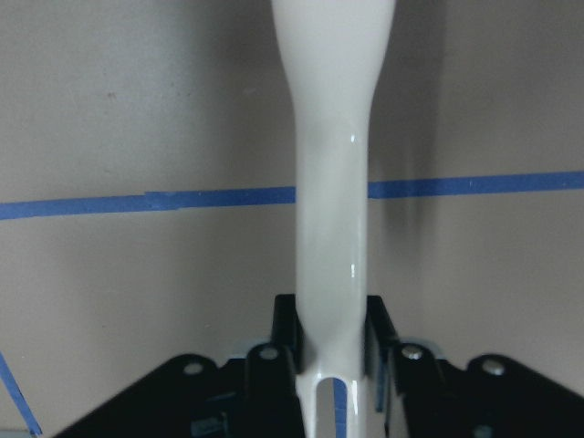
Operator: Compared with the spot at pixel (359, 328), is the spot at pixel (417, 151) farther from the camera? Return a boolean.
Robot: True
Operator: Compared with the spot at pixel (305, 292), is the spot at pixel (493, 63) farther from the camera? Return a boolean.
Robot: True
Operator: Compared with the spot at pixel (431, 260), is the spot at pixel (5, 26) farther from the camera? Return a boolean.
Robot: False
Operator: What's the depth of the spot at pixel (193, 143) in this frame?
Robot: 21.9 centimetres
